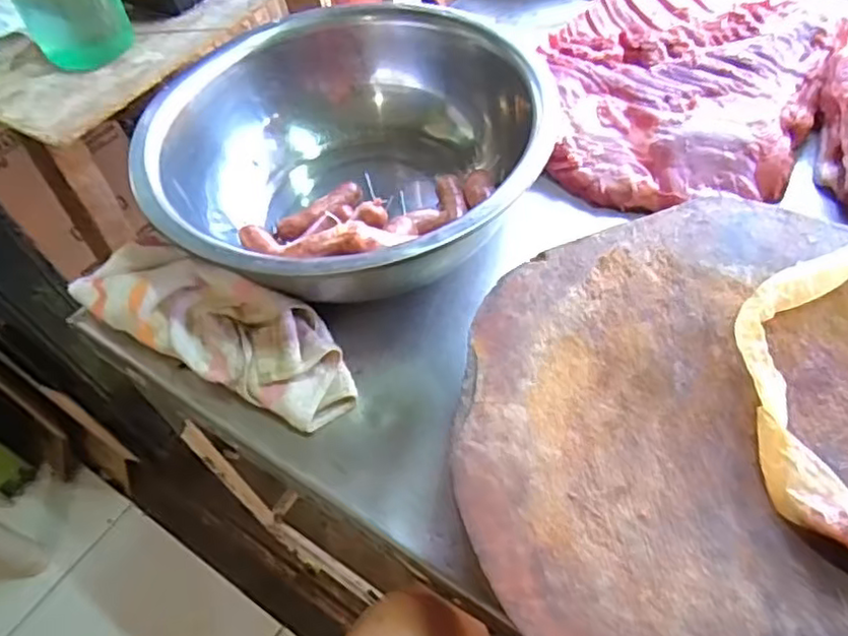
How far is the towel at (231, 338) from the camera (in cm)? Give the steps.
Endpoints: (107, 261), (357, 398)
Real span ≈ 25.5 cm
Span in the image = √((357 - 107)² + (398 - 261)²) = 285 px
Focal length ≈ 670 px
Distance from the camera = focal length · real span / span in the image = 670 · 25.5 / 285 = 59.9 cm
